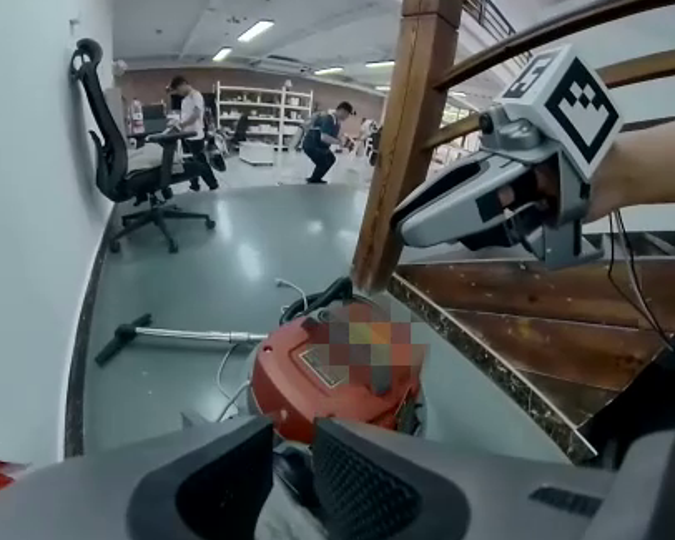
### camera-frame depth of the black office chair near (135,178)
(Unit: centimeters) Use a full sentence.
The distance from the camera to the black office chair near (135,178) is 96.5cm.

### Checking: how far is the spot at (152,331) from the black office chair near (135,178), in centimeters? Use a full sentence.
The distance of the spot at (152,331) from the black office chair near (135,178) is about 82.5cm.

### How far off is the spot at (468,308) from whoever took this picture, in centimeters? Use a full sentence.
The spot at (468,308) sits 95.1cm from the camera.

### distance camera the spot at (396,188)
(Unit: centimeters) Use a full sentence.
The spot at (396,188) sits 95.5cm from the camera.

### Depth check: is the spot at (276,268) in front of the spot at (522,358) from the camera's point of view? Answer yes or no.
No.

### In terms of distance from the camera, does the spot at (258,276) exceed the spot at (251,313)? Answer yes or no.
Yes.

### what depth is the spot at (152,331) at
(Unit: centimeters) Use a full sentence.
In this image, the depth of the spot at (152,331) is roughly 66.3cm.

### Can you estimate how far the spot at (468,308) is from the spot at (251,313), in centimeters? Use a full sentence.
The 3D distance between the spot at (251,313) and the spot at (468,308) comes to 85.9cm.

